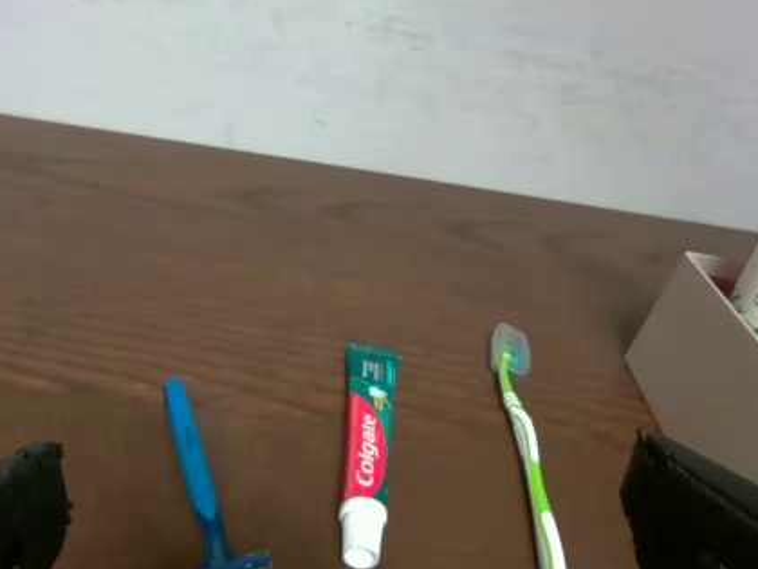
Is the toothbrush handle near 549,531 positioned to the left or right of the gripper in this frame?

right

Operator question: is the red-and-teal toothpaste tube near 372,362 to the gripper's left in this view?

nope

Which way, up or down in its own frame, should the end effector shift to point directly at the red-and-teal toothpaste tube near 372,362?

down

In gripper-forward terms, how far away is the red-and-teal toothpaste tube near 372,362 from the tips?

about 21.9 centimeters

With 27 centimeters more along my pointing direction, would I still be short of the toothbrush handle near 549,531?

nope

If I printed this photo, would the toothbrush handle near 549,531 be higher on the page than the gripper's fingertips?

nope

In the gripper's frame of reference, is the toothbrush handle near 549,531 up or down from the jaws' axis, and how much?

16.3 centimeters down

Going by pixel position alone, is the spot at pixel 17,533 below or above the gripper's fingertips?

below

